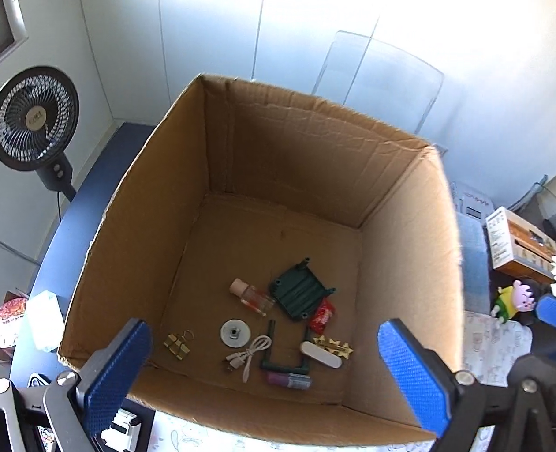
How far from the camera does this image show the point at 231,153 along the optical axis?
35.8 cm

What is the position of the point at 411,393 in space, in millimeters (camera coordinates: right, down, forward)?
(50, 61, 77)

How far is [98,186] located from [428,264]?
526 mm

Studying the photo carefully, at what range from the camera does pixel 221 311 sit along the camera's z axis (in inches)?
13.34

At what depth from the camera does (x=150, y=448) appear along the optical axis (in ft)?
0.805

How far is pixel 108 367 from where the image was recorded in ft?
0.225

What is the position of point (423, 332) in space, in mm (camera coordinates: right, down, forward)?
(134, 94, 207)

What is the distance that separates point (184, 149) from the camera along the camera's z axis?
276mm

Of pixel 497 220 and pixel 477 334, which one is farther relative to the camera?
pixel 497 220

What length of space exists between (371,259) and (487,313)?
0.335 meters

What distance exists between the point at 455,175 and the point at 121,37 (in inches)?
74.69

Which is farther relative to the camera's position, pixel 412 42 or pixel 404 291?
pixel 412 42

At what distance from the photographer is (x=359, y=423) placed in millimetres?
180

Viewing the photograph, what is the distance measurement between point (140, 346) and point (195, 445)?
0.300m

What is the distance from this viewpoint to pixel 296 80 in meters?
1.061

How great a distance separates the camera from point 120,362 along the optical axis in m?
0.076

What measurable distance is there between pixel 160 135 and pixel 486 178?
1736 mm

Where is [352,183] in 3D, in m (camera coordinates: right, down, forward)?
(0.104, -0.059, 0.362)

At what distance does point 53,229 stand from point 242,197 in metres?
1.260

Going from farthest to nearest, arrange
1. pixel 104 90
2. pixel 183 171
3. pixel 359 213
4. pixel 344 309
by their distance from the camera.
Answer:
pixel 104 90 > pixel 359 213 > pixel 344 309 > pixel 183 171

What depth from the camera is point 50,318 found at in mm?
281

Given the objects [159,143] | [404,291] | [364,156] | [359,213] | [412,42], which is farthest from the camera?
[412,42]

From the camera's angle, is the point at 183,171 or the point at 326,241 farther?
the point at 326,241
